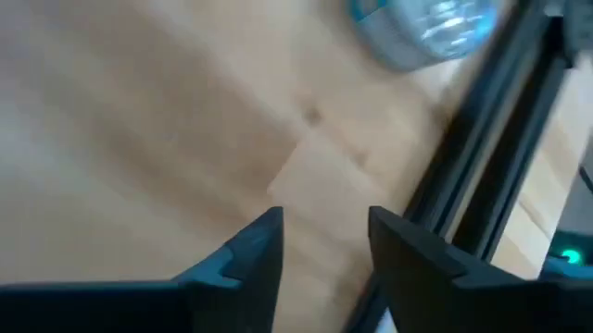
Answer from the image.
point column 111, row 199 observed depth: 12 centimetres
range to point column 532, row 116: 24 centimetres
line length point column 184, row 49 to point column 111, row 199: 7 centimetres
point column 381, row 123 depth from viewpoint: 19 centimetres
